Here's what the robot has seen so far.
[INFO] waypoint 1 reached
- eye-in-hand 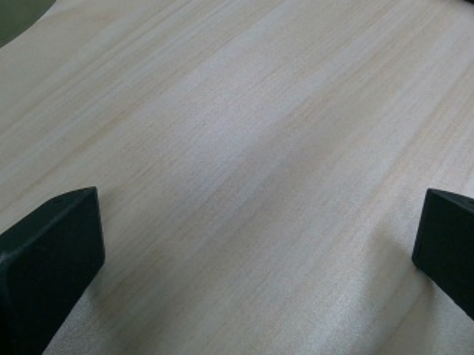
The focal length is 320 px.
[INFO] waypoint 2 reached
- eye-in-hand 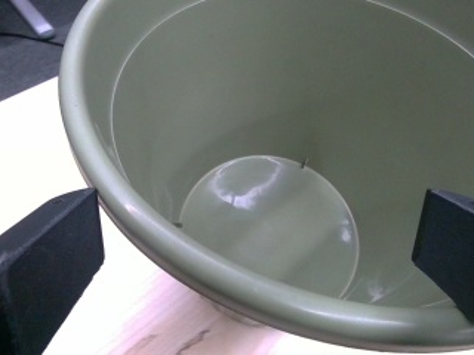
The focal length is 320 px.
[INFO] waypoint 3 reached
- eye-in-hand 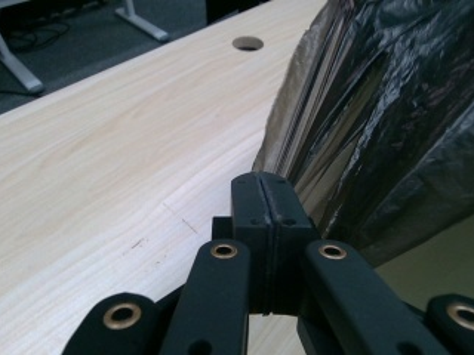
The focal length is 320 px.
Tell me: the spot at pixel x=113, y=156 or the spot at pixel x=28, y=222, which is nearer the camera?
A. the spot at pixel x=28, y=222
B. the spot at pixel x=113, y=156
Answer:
A. the spot at pixel x=28, y=222
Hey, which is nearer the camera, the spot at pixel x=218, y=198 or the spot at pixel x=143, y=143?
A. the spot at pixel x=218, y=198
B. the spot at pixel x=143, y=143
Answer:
A. the spot at pixel x=218, y=198
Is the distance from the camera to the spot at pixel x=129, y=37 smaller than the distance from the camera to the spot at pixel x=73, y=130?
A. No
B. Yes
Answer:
A. No
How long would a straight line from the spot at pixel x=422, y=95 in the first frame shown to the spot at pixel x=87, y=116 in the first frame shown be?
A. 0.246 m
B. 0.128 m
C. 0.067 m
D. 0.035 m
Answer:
B. 0.128 m
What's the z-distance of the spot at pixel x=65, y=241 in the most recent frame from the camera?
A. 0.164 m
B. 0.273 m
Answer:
B. 0.273 m
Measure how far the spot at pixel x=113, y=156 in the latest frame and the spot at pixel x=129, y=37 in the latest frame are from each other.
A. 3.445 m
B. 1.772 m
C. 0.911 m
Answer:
B. 1.772 m
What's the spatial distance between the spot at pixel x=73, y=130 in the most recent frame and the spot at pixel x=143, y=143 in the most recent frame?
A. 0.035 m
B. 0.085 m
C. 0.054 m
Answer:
B. 0.085 m
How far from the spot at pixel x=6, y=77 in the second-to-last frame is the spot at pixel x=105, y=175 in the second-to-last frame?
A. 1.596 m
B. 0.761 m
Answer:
A. 1.596 m
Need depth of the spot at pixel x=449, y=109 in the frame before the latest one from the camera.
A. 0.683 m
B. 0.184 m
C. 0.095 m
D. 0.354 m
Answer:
B. 0.184 m
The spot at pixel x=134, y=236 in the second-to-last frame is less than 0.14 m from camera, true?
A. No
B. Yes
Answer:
B. Yes
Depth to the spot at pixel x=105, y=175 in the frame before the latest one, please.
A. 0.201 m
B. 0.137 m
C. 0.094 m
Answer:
C. 0.094 m
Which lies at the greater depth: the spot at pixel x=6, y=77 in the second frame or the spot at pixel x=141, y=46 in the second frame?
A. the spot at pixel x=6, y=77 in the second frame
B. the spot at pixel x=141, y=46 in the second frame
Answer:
A. the spot at pixel x=6, y=77 in the second frame
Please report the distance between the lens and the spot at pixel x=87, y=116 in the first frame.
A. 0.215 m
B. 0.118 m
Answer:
B. 0.118 m
